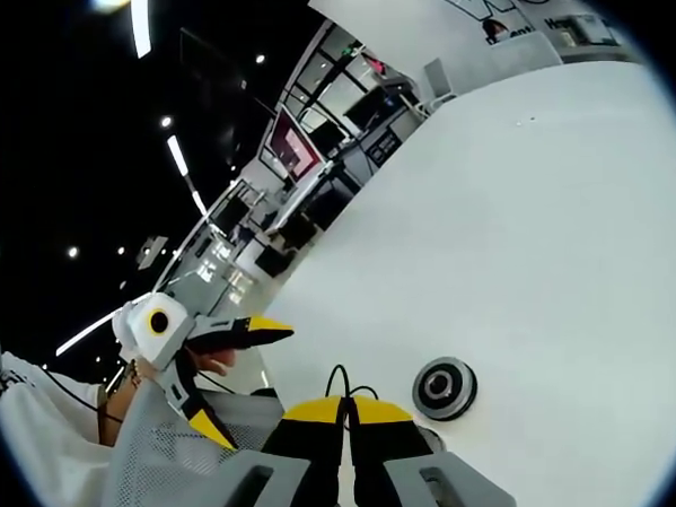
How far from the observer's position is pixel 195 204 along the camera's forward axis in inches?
160.84

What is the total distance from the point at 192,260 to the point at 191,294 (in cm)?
68.3

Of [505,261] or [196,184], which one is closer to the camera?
[505,261]

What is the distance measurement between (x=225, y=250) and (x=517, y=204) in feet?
15.640

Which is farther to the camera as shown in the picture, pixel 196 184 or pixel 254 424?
pixel 196 184

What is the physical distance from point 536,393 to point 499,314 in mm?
70

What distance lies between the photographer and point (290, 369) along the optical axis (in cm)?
29.7

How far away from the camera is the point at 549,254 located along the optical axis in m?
0.139

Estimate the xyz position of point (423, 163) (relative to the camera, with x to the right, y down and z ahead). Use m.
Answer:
(0.190, -0.208, 0.490)

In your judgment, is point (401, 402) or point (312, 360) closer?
point (401, 402)

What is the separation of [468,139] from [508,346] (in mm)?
446

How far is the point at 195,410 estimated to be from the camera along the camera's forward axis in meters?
0.146

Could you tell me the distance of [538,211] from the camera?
17.3cm

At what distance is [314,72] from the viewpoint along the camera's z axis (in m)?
2.939

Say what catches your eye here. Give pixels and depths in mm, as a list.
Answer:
- wheel [444, 386]: 122 mm

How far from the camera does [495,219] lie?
0.214 meters

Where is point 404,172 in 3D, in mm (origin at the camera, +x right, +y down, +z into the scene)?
(156, -197, 534)

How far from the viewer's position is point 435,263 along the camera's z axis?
0.796 feet
